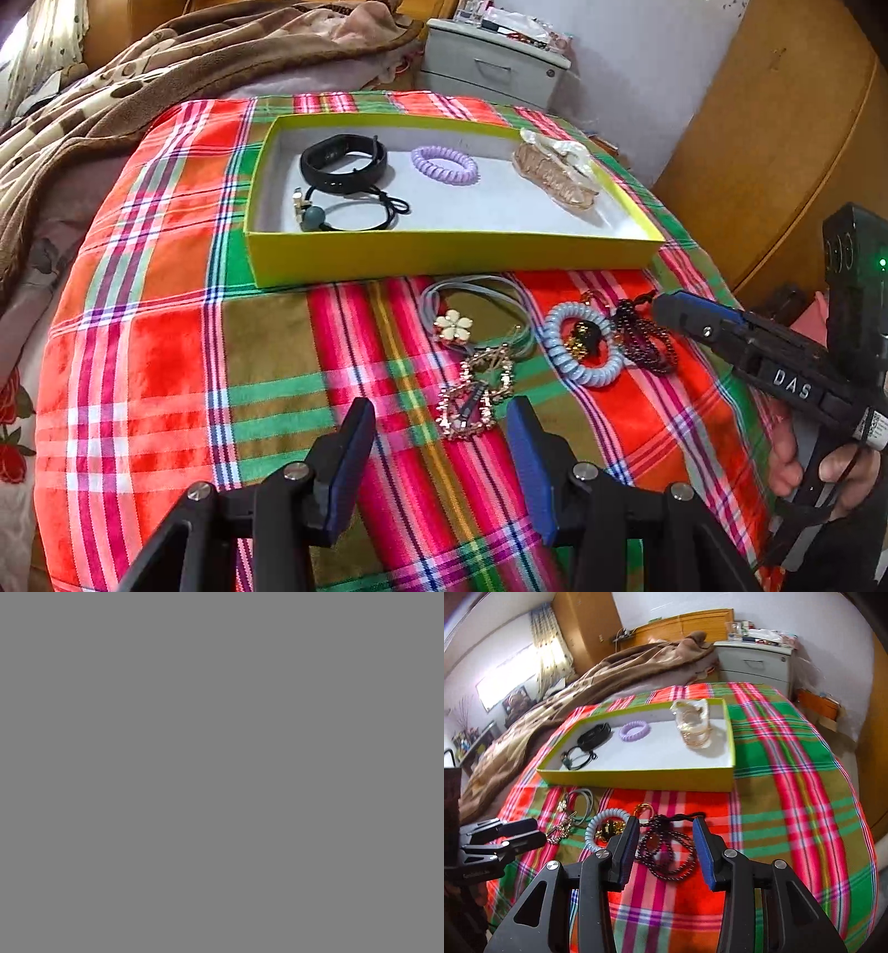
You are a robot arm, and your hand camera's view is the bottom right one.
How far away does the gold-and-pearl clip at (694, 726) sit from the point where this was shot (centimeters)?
18.8 cm
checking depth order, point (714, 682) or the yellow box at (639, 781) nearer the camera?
the yellow box at (639, 781)
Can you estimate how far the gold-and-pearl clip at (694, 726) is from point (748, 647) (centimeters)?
74.5 cm
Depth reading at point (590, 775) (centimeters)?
17.7 cm
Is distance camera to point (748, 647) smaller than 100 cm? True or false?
true
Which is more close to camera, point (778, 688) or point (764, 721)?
point (764, 721)
